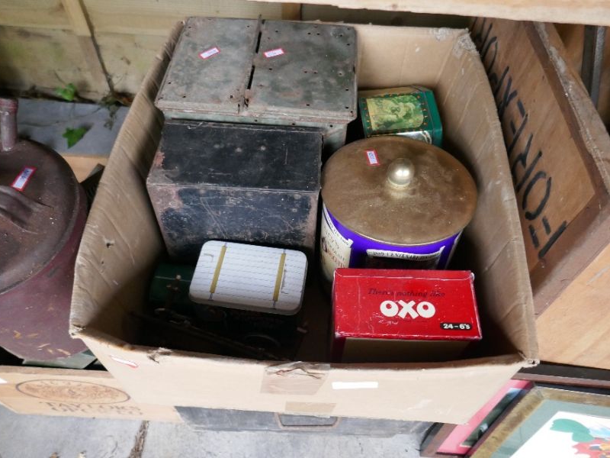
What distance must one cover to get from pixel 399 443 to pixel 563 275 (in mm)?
814

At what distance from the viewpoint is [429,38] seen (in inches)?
46.9

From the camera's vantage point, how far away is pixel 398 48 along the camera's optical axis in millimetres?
1214

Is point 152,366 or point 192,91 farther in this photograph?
point 192,91

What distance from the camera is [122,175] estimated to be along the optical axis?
0.97 meters

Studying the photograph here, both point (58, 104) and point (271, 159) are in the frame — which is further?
point (58, 104)

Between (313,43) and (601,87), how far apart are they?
664mm

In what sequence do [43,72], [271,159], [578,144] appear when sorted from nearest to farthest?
[578,144], [271,159], [43,72]

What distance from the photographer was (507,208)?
876mm

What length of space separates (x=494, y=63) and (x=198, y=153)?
718mm

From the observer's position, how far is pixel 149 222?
3.64ft

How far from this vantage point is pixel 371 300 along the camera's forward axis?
83 cm

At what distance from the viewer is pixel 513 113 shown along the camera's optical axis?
1.02 meters

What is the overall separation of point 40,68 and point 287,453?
1738 millimetres

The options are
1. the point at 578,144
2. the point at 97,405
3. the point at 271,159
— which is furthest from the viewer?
the point at 97,405

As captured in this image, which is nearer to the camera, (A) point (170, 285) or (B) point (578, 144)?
(B) point (578, 144)

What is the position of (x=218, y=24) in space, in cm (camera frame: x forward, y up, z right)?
(117, 50, -21)

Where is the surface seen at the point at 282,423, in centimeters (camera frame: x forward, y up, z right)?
(119, -48, -6)

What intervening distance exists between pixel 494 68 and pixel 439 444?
3.17 ft

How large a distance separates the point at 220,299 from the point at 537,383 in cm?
69

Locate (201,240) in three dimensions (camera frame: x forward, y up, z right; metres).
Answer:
(1.09, -0.03, -0.23)

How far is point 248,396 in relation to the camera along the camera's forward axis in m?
0.87

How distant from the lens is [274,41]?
1.14 m
